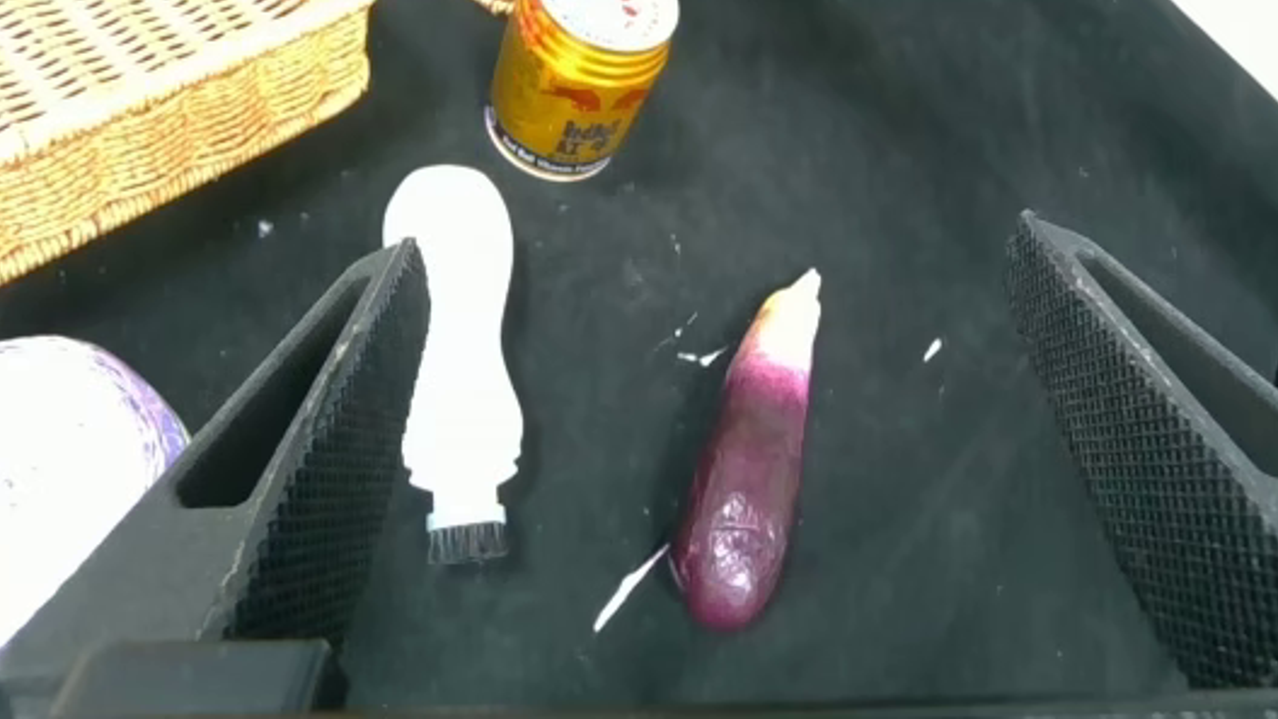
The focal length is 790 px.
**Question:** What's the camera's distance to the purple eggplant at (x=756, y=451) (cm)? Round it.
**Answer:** 29 cm

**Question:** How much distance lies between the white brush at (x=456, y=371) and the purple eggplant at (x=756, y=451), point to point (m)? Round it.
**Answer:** 0.11 m

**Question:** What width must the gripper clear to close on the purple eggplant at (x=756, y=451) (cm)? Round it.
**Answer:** 4 cm

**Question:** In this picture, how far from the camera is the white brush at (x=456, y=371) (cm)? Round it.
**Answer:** 28 cm

